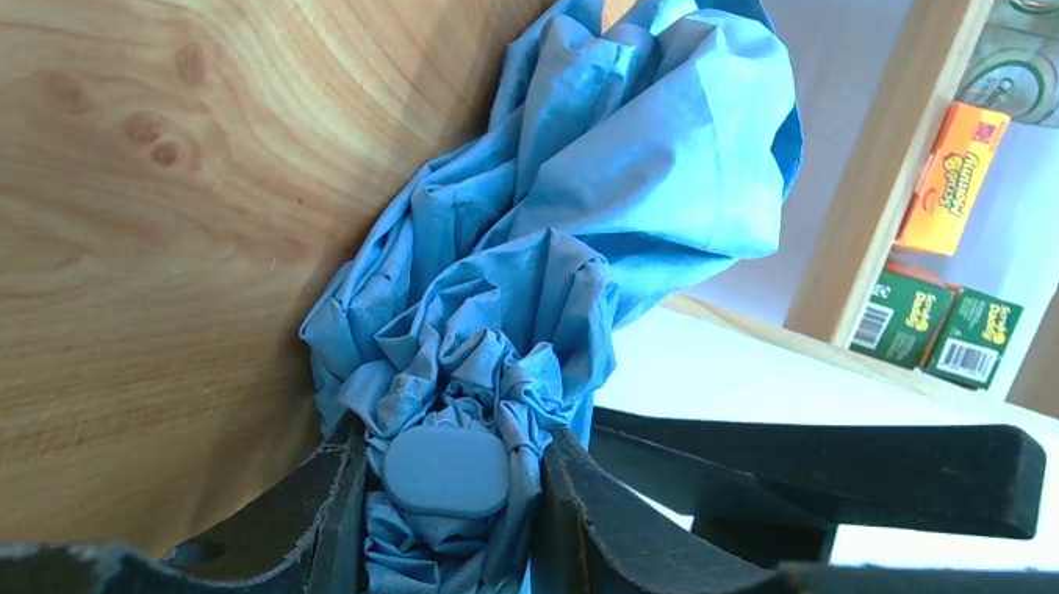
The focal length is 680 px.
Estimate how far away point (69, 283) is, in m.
0.078
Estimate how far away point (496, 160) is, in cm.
16.9
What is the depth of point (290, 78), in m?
0.104
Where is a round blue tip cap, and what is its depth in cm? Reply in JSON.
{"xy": [448, 469], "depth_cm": 11.3}
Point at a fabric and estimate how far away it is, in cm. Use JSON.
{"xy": [613, 191], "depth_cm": 15.3}
